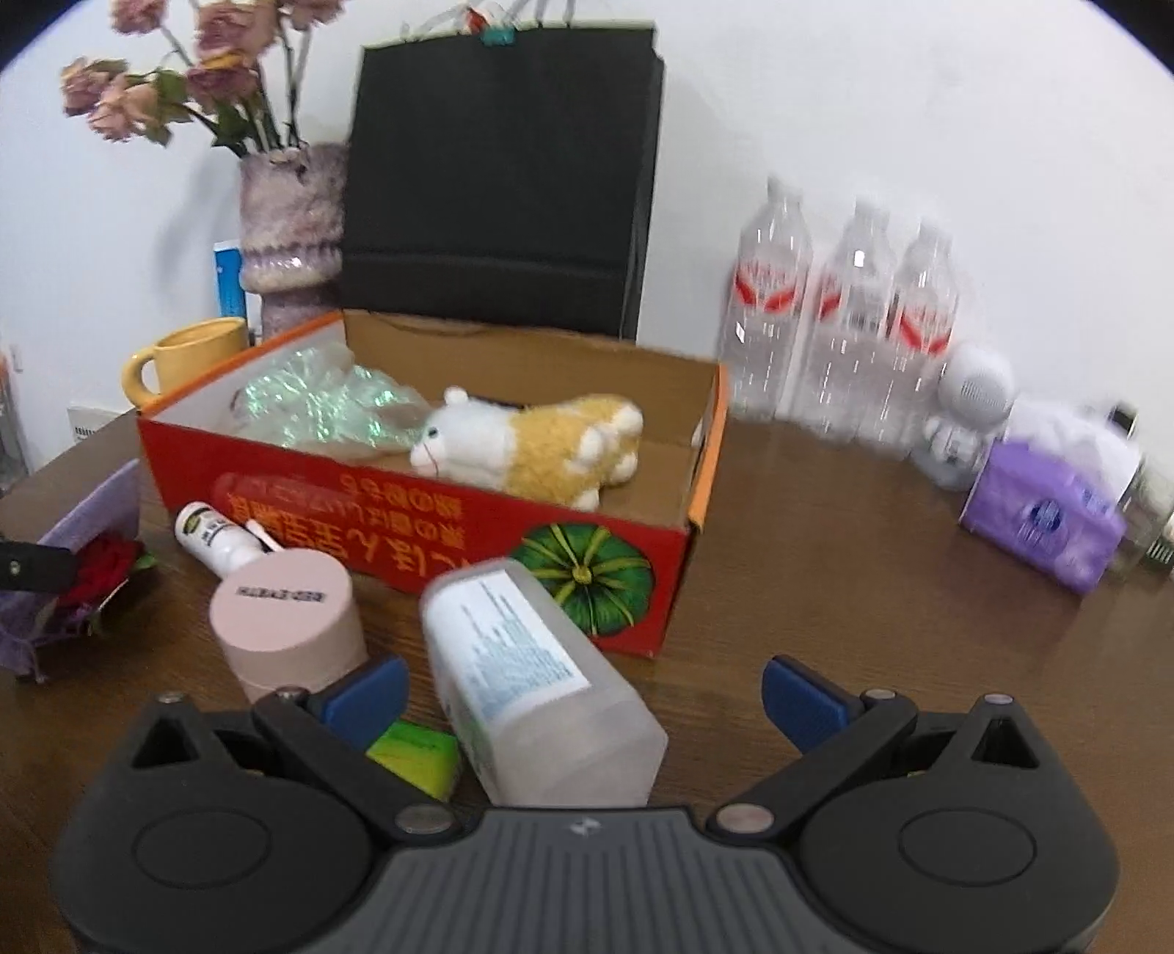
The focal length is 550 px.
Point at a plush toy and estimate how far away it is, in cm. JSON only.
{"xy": [552, 452], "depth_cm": 28.4}
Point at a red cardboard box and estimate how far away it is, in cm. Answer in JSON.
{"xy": [405, 528], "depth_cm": 22.6}
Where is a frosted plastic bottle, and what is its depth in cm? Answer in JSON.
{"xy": [764, 310], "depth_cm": 41.8}
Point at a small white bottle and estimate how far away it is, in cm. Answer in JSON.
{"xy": [205, 531], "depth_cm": 23.4}
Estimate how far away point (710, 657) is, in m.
0.242
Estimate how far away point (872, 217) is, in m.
0.368
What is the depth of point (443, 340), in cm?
42.0
